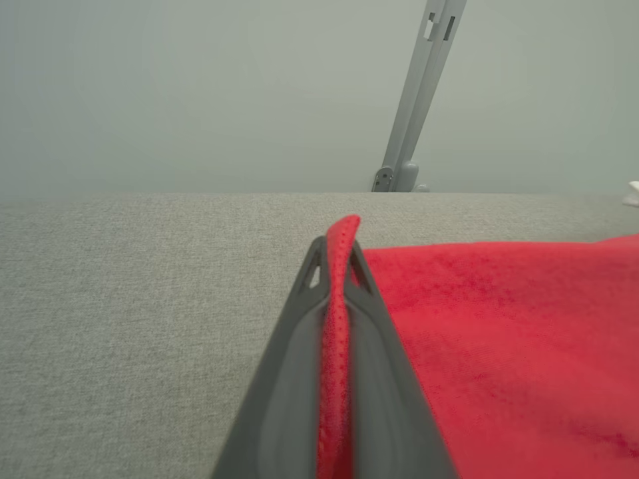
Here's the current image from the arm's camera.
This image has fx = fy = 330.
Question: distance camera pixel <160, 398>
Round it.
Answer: Looks like 0.16 m.

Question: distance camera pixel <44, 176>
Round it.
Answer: Looks like 0.53 m.

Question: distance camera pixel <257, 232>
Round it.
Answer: Looks like 0.26 m.

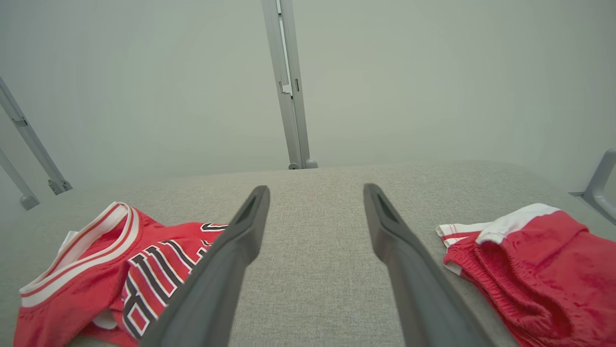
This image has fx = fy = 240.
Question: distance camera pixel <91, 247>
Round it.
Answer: Looks like 0.28 m.

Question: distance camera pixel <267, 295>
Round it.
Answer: Looks like 0.25 m.

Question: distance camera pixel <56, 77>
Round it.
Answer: Looks like 0.76 m.

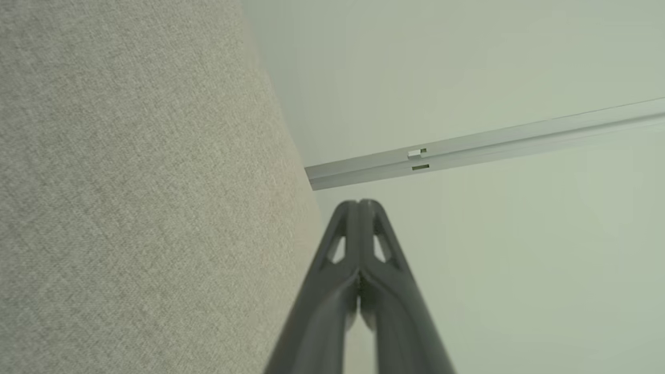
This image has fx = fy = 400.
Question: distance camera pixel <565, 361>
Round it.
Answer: Looks like 1.01 m.

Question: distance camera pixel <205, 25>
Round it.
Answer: Looks like 0.31 m.

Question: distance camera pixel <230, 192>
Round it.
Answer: Looks like 0.29 m.

